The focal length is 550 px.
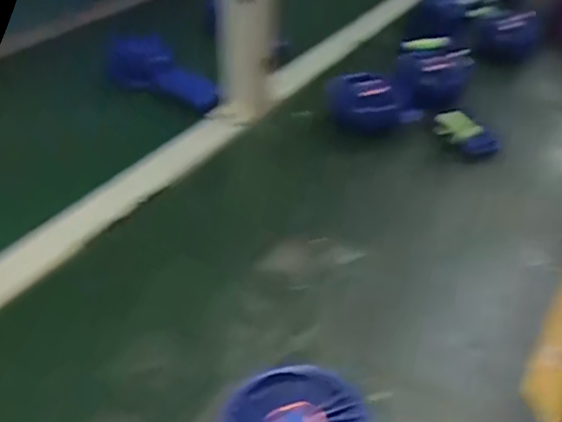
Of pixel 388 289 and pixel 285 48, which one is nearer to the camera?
pixel 388 289

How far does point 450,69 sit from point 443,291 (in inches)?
13.97

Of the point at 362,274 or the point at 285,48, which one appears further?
the point at 285,48

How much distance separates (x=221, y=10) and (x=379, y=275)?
1.053ft

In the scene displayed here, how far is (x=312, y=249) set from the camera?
48.9 centimetres

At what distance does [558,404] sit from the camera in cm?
38.3

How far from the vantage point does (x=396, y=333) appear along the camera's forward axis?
43.3 centimetres

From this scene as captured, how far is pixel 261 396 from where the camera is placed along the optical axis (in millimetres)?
340

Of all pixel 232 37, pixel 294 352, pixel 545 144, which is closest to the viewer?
pixel 294 352

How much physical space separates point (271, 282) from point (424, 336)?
13.0cm

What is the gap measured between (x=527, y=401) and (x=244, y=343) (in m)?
0.205

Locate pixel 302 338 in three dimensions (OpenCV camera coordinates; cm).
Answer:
(1.7, 9.8, 42.1)

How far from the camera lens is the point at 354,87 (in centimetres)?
63.0

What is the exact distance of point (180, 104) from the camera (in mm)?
633

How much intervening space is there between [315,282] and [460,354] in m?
0.127

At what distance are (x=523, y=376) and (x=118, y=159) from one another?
0.495 metres

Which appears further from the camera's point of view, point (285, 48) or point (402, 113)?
point (285, 48)

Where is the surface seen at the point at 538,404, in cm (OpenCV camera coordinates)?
(17.9, 13.5, 38.2)

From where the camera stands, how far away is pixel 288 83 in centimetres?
82.7

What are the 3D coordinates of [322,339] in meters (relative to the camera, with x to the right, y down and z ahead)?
(0.032, 0.098, 0.421)

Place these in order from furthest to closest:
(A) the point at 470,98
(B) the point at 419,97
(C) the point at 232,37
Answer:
(A) the point at 470,98 > (B) the point at 419,97 > (C) the point at 232,37

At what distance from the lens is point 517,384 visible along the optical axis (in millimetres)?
396

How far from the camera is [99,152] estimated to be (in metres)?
0.677
